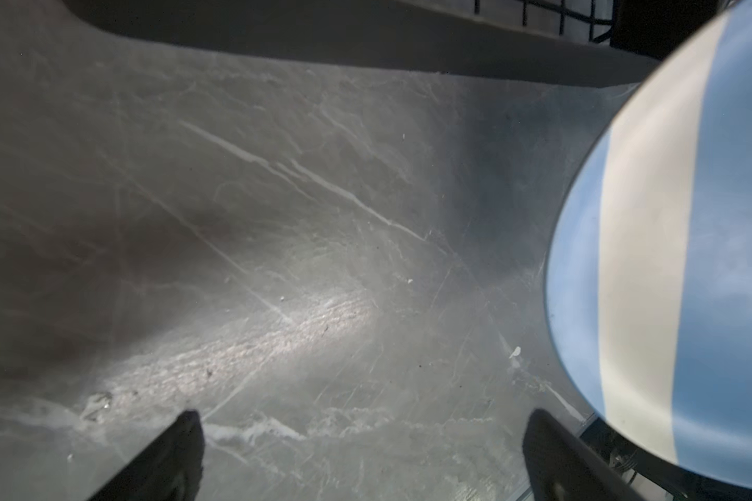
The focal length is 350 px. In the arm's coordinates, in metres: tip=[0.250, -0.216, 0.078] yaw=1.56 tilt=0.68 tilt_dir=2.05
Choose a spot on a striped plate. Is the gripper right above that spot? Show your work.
Striped plate: pixel (714, 266)
Spot straight below the gripper: (279, 337)
Error right in the image ~ 0.123 m
Error up in the image ~ 0.032 m
Image right, in the arm's axes = (cos(yaw), sin(yaw)) = (cos(1.56), sin(1.56)) = (0.011, 1.000)
Image up, in the arm's axes = (-sin(yaw), cos(yaw)) = (-1.000, 0.011)
Move = error right * image right + error up * image up = 0.123 * (0.011, 1.000) + 0.032 * (-1.000, 0.011) = (-0.031, 0.123) m
Target = tip + move = (0.250, -0.216) + (-0.031, 0.123) = (0.219, -0.093) m
Length of the move = sqrt((-0.031)**2 + 0.123**2) = 0.127 m
Lined up (within 0.02 m)? 0.127 >= 0.02, so no
